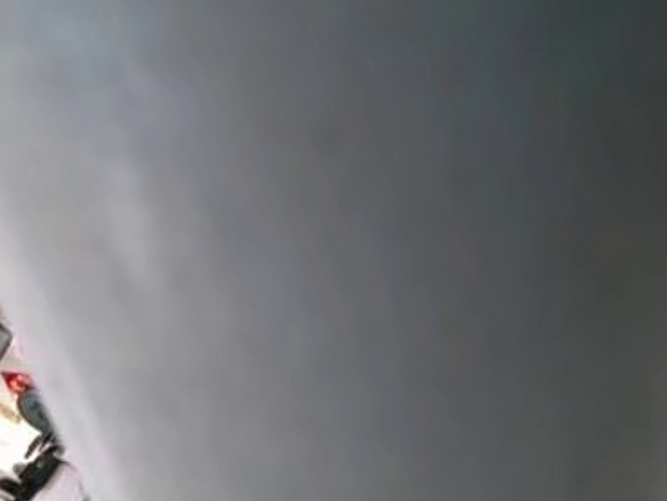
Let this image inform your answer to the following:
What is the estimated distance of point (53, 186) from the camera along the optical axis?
0.048 meters

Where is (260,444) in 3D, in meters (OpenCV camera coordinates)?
(-0.005, 0.014, 0.051)

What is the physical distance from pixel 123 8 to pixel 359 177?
17mm

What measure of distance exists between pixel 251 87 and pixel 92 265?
0.017m

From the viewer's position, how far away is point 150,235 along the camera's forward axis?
47 millimetres

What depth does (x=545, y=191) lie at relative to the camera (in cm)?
4.7

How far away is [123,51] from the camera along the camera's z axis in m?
0.044

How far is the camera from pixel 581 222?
0.048m

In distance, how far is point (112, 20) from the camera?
4.3 centimetres

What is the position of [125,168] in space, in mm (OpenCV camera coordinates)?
(-13, -5, 46)

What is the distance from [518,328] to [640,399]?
0.013 meters

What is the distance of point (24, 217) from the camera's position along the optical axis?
0.167ft

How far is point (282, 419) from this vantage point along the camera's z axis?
0.165 ft

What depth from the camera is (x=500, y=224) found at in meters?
0.047

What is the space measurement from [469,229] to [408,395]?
0.040 feet

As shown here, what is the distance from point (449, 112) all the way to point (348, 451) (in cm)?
2.4

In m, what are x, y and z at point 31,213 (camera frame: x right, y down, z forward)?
(-0.021, -0.003, 0.050)
